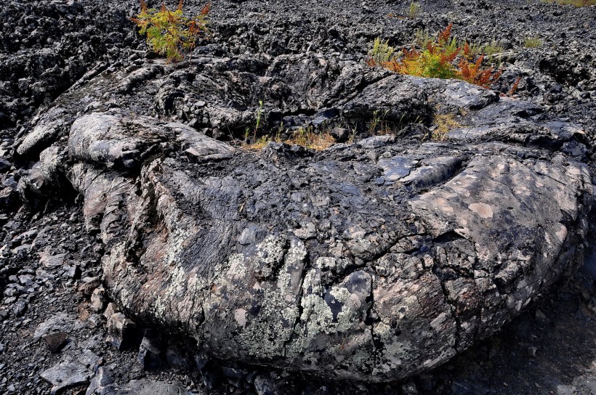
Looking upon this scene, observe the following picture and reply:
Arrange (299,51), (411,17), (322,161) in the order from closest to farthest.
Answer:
(322,161), (299,51), (411,17)

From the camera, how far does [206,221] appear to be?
11.5ft

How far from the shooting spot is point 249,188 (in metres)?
3.73

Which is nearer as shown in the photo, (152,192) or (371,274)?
(371,274)

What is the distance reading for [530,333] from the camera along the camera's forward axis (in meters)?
3.37

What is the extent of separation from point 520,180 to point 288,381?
2.79 metres

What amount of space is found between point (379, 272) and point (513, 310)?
1.17m

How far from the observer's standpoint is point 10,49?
923 cm

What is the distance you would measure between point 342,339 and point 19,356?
2856mm

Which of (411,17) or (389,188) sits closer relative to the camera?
(389,188)

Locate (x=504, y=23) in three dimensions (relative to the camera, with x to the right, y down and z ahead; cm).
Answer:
(686, -578, 1268)

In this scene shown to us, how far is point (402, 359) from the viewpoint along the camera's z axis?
275 cm

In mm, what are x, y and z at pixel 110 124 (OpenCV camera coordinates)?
(-2355, -919, 4809)

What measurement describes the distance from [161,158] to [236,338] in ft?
7.39

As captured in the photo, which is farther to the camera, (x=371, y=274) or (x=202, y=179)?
(x=202, y=179)

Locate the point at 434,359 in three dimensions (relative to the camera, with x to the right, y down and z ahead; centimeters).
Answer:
(101, 120, 282)

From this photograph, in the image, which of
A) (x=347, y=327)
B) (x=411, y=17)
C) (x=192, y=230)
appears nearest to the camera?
(x=347, y=327)

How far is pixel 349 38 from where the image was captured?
1062 centimetres

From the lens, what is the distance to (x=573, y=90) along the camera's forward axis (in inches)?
280

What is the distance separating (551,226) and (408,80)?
3.49 metres

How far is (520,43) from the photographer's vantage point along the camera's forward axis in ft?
34.6

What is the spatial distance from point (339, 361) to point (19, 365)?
108 inches

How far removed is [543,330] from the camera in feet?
11.1
